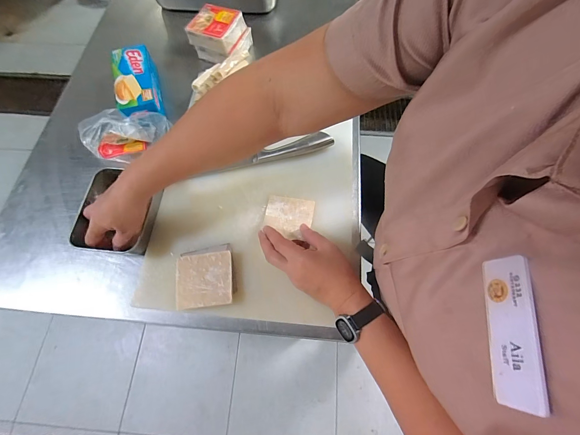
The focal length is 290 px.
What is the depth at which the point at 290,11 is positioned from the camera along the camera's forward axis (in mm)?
683

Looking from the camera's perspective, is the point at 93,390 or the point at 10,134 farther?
the point at 10,134

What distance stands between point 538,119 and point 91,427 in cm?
158.9

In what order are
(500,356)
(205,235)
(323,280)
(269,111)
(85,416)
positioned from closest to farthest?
(500,356) → (269,111) → (323,280) → (205,235) → (85,416)

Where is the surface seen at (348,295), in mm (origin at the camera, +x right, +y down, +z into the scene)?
(72, 95, 350)

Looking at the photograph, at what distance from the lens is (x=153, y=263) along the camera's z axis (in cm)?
43.0

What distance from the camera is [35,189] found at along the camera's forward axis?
1.636 ft

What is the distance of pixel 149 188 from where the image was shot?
352 millimetres

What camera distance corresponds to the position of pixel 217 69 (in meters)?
0.506

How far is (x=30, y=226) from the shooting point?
1.537 feet

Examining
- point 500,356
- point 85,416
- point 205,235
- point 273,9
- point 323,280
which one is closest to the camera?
point 500,356

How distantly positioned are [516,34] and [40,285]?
23.90 inches

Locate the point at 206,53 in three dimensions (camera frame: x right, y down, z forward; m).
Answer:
(-0.174, -0.342, 0.594)

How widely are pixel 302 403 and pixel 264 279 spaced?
0.978 m

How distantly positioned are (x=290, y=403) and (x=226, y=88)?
1.224 meters

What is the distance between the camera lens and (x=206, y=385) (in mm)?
1176

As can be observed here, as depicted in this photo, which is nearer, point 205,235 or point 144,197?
point 144,197

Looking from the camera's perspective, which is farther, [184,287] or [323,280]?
[184,287]

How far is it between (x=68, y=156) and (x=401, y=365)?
62.7 cm

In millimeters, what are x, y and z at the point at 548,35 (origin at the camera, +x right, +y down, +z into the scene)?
(132, -93, 145)

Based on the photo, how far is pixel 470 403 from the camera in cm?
17.6

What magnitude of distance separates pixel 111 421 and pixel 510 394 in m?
1.465

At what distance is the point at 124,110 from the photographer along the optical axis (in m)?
0.499
